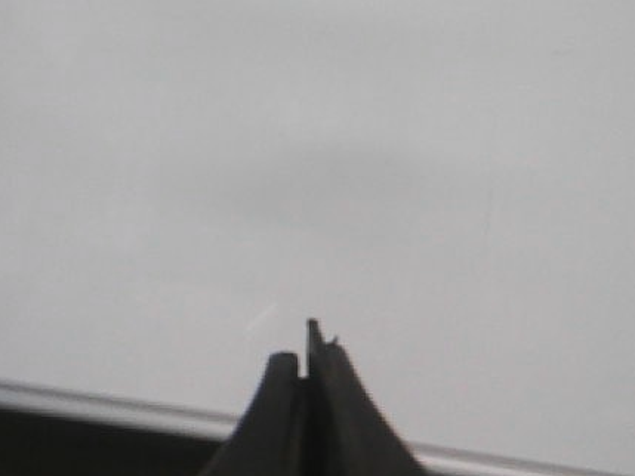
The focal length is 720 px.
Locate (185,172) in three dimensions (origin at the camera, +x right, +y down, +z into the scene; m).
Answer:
(-0.077, -0.038, 0.419)

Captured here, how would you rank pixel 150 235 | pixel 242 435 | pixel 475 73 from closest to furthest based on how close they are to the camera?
1. pixel 242 435
2. pixel 475 73
3. pixel 150 235

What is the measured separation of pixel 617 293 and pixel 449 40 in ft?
0.574

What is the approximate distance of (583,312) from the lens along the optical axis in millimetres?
427

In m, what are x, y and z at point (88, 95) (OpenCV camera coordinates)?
(-0.131, -0.081, 0.409)

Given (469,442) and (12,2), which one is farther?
(469,442)

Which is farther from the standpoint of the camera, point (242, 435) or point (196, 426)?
point (196, 426)

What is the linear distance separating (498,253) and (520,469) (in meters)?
0.144

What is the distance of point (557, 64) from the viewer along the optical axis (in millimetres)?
383

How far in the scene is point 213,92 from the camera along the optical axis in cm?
40.1

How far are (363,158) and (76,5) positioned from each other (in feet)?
0.588

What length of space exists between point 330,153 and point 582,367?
197mm

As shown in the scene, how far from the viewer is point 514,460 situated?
463 mm

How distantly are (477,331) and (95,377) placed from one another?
0.807ft

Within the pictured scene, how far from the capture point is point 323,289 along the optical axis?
43.6 cm

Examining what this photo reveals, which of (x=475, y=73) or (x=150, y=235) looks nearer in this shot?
(x=475, y=73)

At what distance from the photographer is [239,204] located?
0.423 metres

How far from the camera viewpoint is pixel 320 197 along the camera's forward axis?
1.365ft

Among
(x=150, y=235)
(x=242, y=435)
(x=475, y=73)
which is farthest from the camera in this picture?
(x=150, y=235)

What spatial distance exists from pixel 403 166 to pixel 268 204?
0.081m

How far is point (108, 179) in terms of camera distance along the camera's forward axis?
0.426m

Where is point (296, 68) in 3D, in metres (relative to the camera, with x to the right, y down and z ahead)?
(-0.011, -0.093, 0.393)

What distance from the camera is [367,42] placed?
38.5 centimetres
